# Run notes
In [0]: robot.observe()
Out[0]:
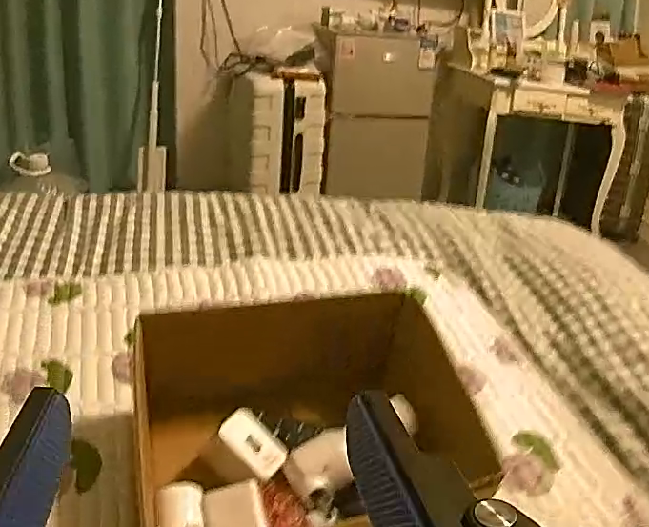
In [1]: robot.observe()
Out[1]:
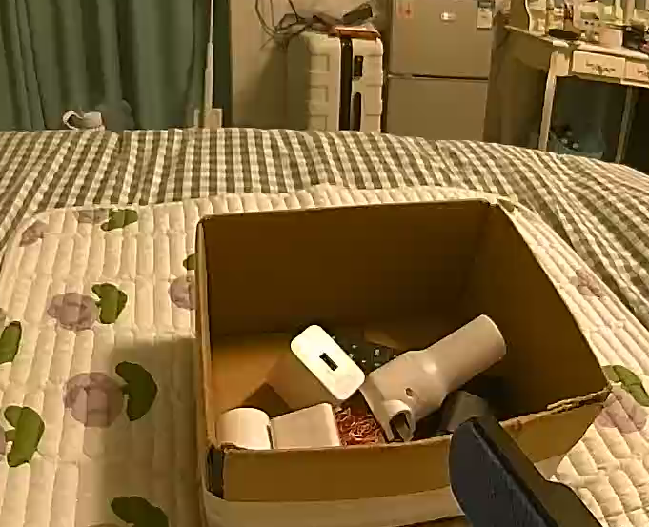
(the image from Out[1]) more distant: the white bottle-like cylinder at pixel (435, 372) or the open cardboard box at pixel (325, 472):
the white bottle-like cylinder
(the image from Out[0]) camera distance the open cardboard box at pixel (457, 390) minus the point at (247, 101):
-1600 millimeters
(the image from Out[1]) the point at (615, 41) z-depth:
2068 millimeters
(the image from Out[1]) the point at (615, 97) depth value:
2407 millimeters
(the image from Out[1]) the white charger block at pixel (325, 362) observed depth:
360 millimeters
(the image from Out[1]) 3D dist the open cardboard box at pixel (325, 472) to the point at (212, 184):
420 millimeters
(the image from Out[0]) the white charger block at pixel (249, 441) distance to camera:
393 millimeters
